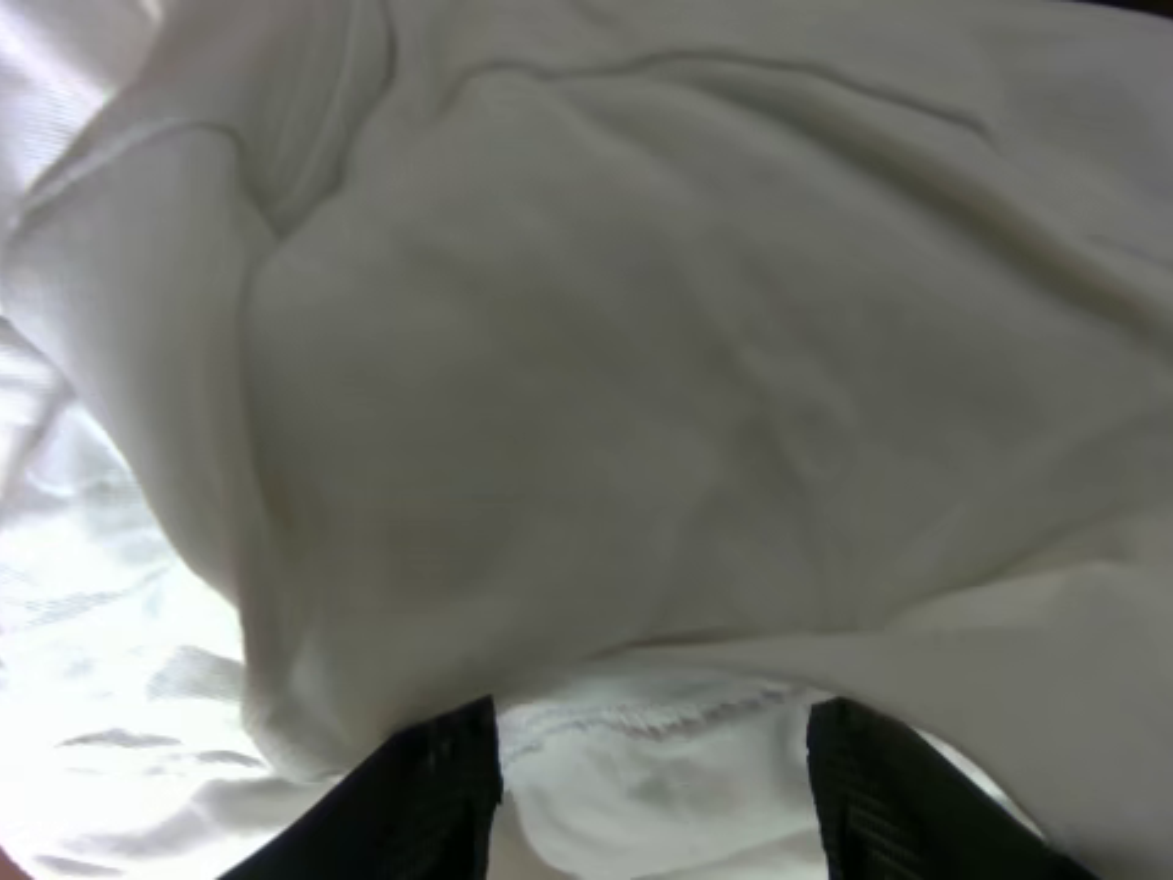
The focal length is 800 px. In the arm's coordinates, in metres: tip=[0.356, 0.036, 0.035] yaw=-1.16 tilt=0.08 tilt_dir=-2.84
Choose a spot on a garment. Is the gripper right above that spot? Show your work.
Garment: at (631, 345)
Where the gripper would land: (649, 631)
Error right in the image ≈ -0.002 m
Error up in the image ≈ 0.038 m
Image right, in the arm's axes = (cos(yaw), sin(yaw)) = (cos(-1.16), sin(-1.16)) = (0.399, -0.917)
Image up, in the arm's axes = (-sin(yaw), cos(yaw)) = (0.917, 0.399)
Move = error right × image right + error up × image up = -0.002 × (0.399, -0.917) + 0.038 × (0.917, 0.399) = (0.034, 0.017) m
New position = tip + move = (0.356, 0.036) + (0.034, 0.017) = (0.390, 0.053) m
Length of the move = √(0.034² + 0.017²) = 0.038 m
Lined up (within 0.02 m)? 0.038 ≥ 0.02, so no
